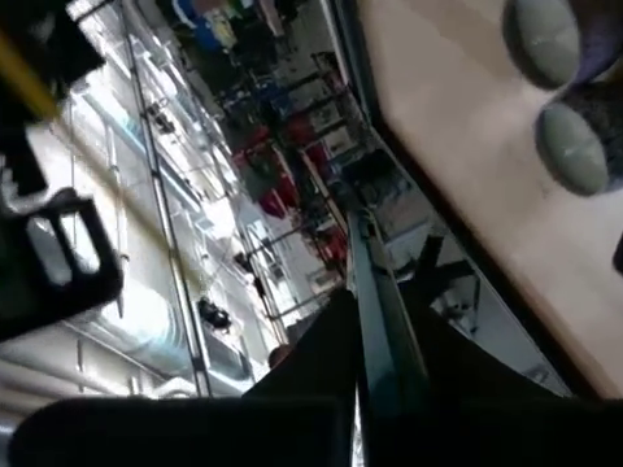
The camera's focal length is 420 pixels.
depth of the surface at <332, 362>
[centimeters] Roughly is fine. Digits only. 7
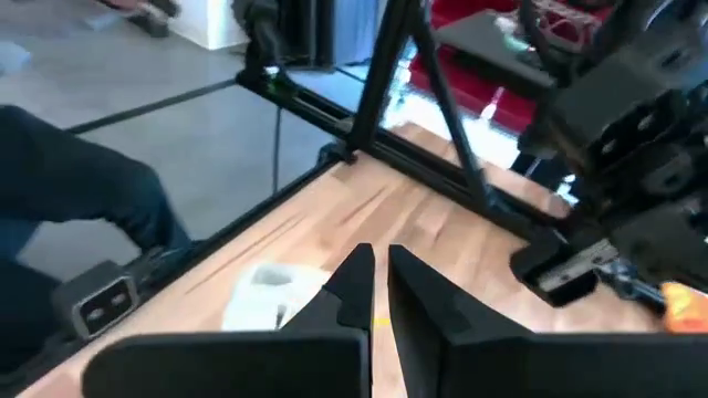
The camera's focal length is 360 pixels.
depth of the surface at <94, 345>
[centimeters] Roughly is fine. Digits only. 29
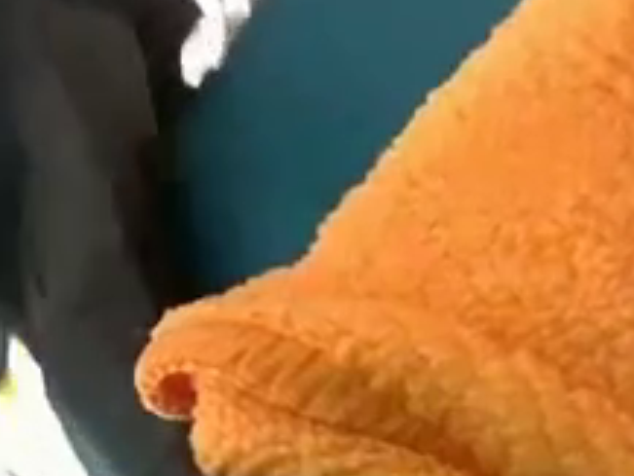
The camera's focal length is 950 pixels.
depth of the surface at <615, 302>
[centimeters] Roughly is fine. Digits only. 8
